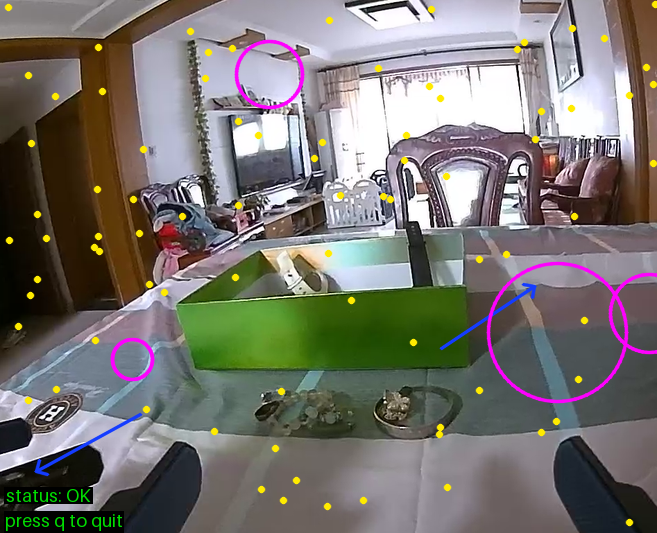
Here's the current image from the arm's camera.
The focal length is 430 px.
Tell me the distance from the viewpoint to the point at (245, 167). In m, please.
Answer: 4.80 m.
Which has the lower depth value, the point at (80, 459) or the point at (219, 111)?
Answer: The point at (80, 459).
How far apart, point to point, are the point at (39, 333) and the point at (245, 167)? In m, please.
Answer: 2.87 m.
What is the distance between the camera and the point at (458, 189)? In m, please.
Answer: 1.15 m.
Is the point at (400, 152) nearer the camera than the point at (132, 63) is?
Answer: Yes.
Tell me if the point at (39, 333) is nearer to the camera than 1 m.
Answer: No.
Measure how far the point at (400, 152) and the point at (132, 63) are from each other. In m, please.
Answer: 3.09 m.
